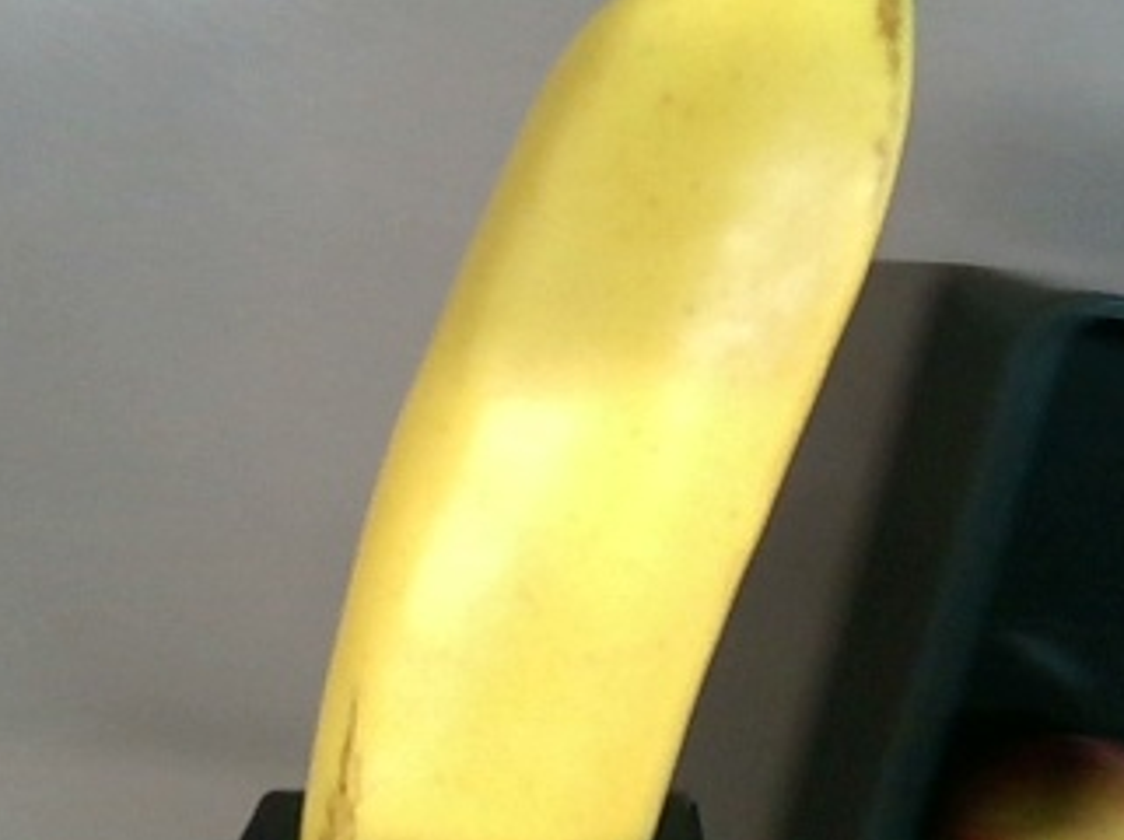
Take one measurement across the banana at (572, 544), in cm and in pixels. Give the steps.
True span ≈ 3.7 cm
Edges: (375, 486), (738, 594)
Span in the image = √((738 - 375)² + (594 - 486)²) = 379 px
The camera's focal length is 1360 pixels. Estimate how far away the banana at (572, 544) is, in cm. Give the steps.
Depth = focal length × true span / span in the image = 1360 × 3.7 / 379 = 13.3 cm
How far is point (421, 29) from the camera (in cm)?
34.0
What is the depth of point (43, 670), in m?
0.386
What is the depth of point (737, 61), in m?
0.120
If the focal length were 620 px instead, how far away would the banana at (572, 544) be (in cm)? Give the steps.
Depth = focal length × true span / span in the image = 620 × 3.7 / 379 = 6.1 cm
